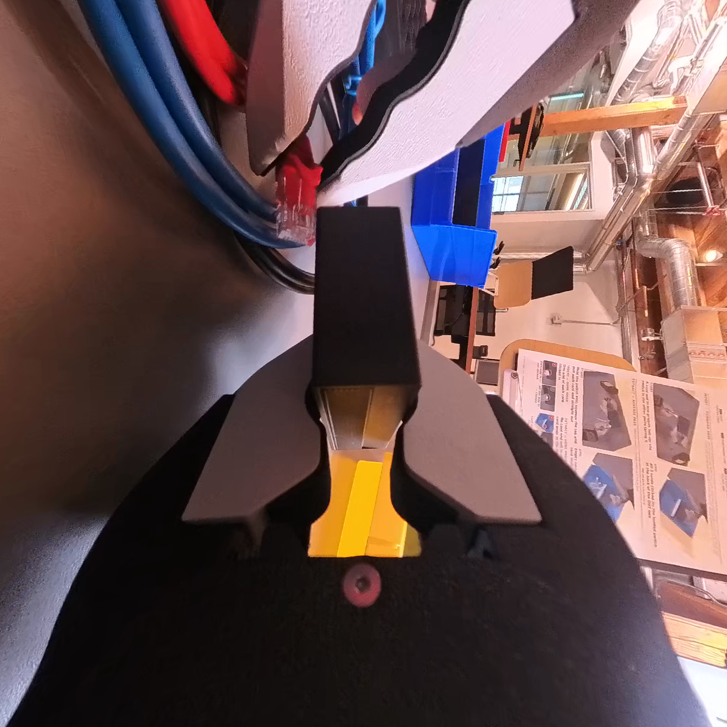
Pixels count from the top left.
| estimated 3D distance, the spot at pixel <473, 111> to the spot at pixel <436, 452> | 10.2 centimetres |
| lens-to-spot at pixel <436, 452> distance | 7.6 centimetres |
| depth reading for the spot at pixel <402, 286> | 7.7 centimetres |
